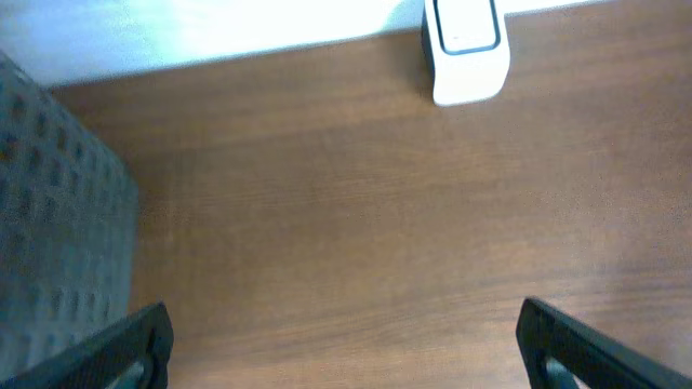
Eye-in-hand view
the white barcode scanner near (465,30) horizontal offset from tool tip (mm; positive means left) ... -143
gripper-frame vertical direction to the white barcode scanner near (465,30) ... up
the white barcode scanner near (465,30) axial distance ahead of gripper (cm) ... 40.0
